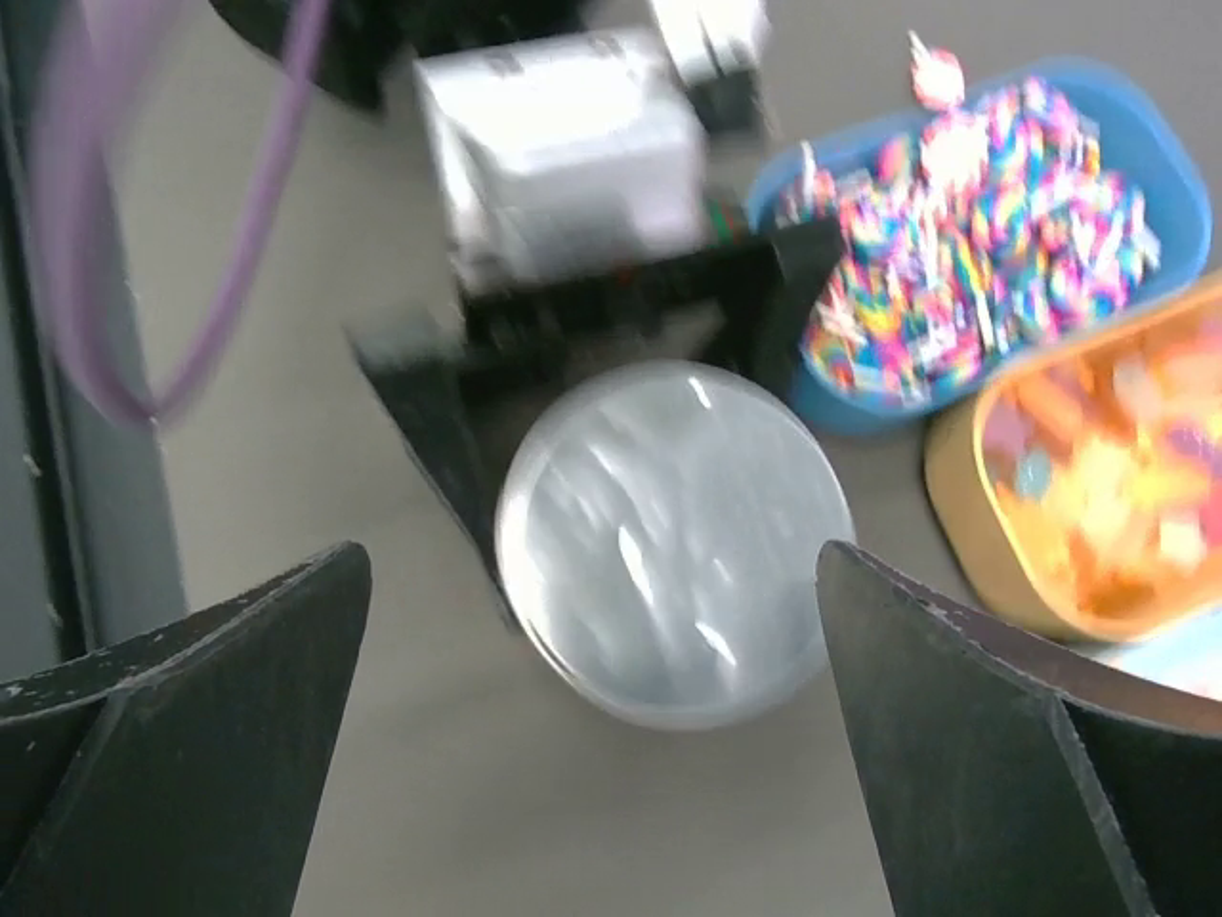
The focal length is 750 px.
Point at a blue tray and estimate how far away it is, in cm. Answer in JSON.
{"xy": [1142, 148], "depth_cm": 29.8}
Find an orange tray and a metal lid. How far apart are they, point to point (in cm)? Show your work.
Orange tray: at (1075, 478), depth ~ 29.1 cm
Metal lid: at (673, 505), depth ~ 18.1 cm
Difference across the image ~ 16.7 cm
Depth difference = 29.1 - 18.1 = 11.0 cm
Distance = sqrt(difference across the image**2 + depth difference**2) = sqrt(16.7**2 + 11.0**2) = 20.0 cm
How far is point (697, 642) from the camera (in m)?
0.171
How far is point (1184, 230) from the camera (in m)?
0.292
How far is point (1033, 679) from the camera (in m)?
0.083
